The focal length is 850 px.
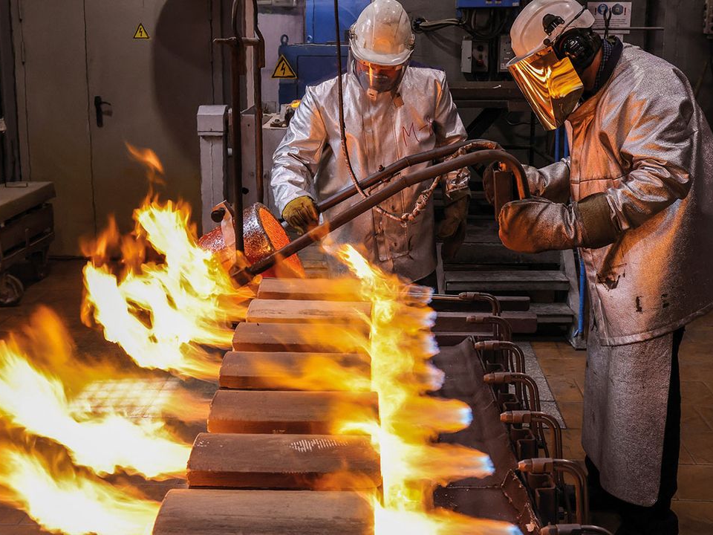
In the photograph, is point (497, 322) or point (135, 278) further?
point (135, 278)

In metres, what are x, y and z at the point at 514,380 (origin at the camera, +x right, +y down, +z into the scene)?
(0.38, 0.27, 2.08)

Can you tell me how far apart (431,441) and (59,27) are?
587 cm

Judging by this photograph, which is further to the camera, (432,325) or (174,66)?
(174,66)

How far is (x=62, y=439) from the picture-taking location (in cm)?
352

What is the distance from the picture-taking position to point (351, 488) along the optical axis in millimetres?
1590

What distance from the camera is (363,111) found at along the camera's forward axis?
3.45 m

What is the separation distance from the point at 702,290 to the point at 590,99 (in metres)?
0.63

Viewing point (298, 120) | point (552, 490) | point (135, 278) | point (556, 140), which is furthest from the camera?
point (135, 278)

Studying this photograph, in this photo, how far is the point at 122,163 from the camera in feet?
23.0

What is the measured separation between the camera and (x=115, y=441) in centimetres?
297

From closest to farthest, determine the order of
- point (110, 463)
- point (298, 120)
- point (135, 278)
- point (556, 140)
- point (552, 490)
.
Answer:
1. point (552, 490)
2. point (110, 463)
3. point (298, 120)
4. point (556, 140)
5. point (135, 278)

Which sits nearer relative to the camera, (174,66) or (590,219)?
(590,219)

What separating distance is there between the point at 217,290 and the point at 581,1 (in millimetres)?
4622

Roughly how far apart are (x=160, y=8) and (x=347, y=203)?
3877 millimetres

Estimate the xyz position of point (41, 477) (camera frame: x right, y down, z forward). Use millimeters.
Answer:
(-1174, 783, 3186)

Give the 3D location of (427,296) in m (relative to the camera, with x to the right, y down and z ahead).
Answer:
(0.22, 0.09, 2.63)

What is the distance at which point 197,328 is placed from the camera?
133 inches

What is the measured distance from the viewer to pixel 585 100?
7.98 feet

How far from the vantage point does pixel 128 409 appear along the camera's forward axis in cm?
409

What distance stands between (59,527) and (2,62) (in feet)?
18.2

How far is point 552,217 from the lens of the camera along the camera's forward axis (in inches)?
88.9

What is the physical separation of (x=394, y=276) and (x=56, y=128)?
14.6 feet
